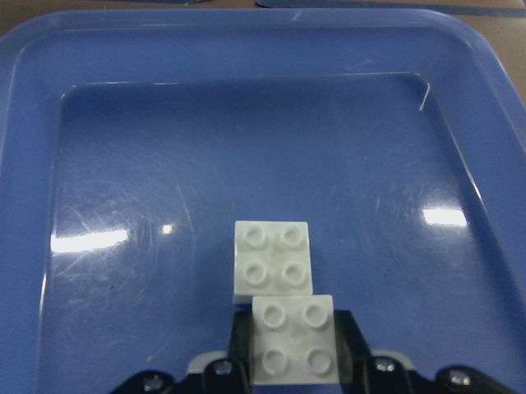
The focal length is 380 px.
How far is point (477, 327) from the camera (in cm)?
17.6
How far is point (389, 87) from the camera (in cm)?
23.7
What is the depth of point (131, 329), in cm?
16.0
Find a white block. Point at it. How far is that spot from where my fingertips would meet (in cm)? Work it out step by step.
Where the fingertips would meet: at (292, 334), depth ≈ 16.0 cm
White block: at (292, 340), depth ≈ 14.3 cm
Ahead = object depth - fingertip depth = 14.3 - 16.0 = -1.7 cm
Right of the fingertips ≈ -0.1 cm
Down from the fingertips ≈ -0.4 cm
Total distance = sqrt(ahead^2 + right^2 + down^2) = sqrt((-1.7)^2 + (-0.1)^2 + (-0.4)^2) = 1.7 cm
